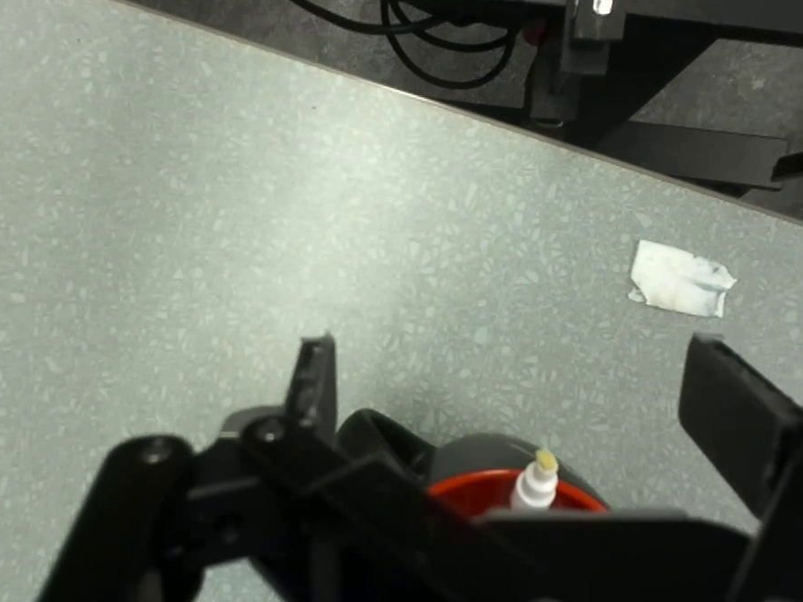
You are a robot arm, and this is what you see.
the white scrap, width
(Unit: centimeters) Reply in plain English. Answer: The width across the white scrap works out to 2.5 cm.
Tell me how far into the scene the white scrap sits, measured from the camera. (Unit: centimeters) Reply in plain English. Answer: The white scrap lies at roughly 27.1 cm from the camera.
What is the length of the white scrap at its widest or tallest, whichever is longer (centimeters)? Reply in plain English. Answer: The estimate for the length of the white scrap is 3.9 cm.
